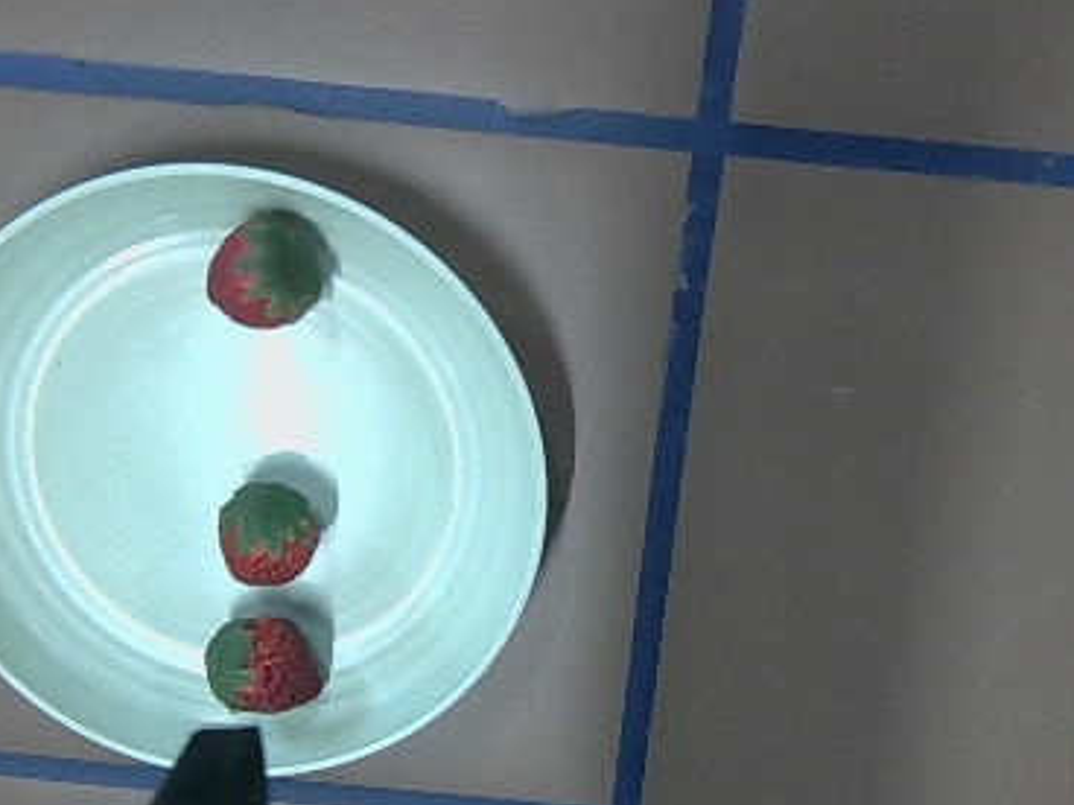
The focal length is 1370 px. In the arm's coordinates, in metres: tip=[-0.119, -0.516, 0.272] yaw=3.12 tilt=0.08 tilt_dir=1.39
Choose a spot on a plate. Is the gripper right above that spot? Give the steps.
Plate: at (86, 462)
Going straight down, the gripper lands at: (641, 302)
Error right in the image ~ -0.178 m
Error up in the image ~ -0.049 m
Image right, in the arm's axes = (cos(yaw), sin(yaw)) = (cos(3.12), sin(3.12)) = (-1.000, 0.022)
Image up, in the arm's axes = (-sin(yaw), cos(yaw)) = (-0.022, -1.000)
Move = error right * image right + error up * image up = -0.178 * (-1.000, 0.022) + (-0.049) * (-0.022, -1.000) = (0.179, 0.045) m
New position = tip + move = (-0.119, -0.516) + (0.179, 0.045) = (0.060, -0.471) m
Distance to move = sqrt(0.179**2 + 0.045**2) = 0.185 m
Lined up (within 0.02 m)? 0.185 >= 0.02, so no
